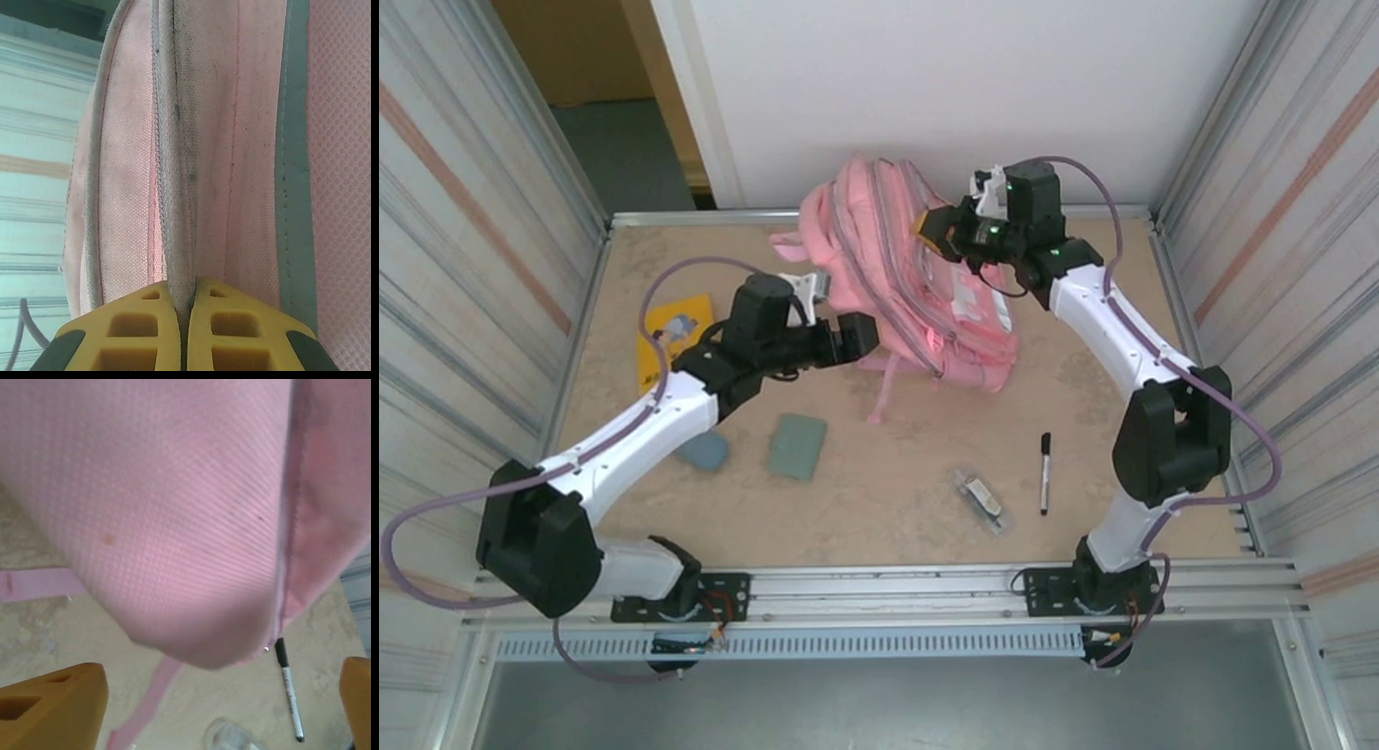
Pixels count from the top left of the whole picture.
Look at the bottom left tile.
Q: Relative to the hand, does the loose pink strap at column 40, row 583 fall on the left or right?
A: Left
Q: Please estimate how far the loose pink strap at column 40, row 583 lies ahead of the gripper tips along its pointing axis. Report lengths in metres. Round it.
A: 0.16m
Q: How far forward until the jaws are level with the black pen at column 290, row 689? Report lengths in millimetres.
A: 244mm
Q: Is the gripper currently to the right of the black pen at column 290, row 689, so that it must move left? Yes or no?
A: No
